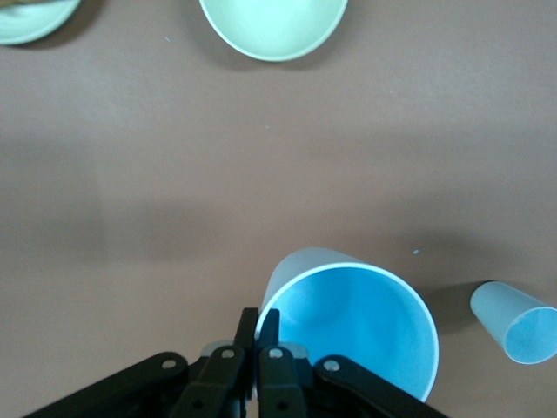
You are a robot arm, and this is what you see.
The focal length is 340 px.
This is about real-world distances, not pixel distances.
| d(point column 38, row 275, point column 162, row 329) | 166 mm |
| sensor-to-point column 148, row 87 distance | 361 mm |
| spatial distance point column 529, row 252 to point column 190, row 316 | 456 mm |
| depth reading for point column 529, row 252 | 442 mm |
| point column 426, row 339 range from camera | 148 mm |
